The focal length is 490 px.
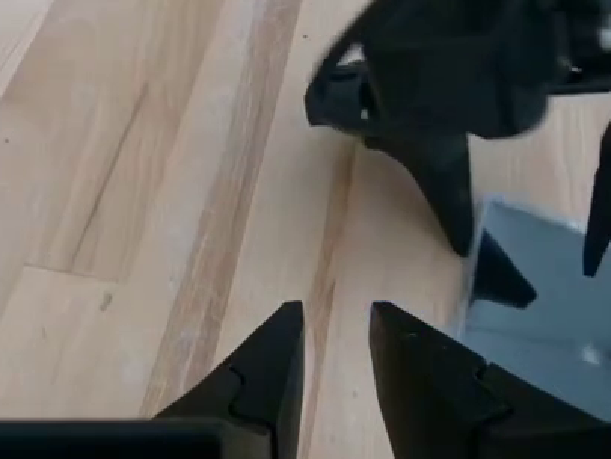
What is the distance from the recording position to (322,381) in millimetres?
209

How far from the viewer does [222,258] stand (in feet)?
0.738

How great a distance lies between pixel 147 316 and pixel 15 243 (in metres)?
0.069

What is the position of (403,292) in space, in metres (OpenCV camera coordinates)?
(0.046, 0.029, 0.230)

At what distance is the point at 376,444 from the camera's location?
20.1 centimetres

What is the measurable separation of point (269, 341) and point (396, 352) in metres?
0.023

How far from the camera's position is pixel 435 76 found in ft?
0.492

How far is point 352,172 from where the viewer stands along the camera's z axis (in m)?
0.252

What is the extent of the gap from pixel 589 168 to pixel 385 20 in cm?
18.4

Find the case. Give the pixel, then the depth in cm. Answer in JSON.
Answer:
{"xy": [590, 332], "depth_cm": 23.4}

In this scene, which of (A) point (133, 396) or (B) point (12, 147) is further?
(B) point (12, 147)

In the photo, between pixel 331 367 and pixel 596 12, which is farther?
pixel 331 367

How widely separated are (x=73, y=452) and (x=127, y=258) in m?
0.195

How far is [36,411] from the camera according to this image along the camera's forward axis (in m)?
0.189

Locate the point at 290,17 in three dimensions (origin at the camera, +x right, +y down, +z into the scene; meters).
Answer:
(-0.009, -0.126, 0.291)

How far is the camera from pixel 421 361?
0.076 metres

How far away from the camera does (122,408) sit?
0.635 ft

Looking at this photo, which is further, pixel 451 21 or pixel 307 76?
pixel 307 76
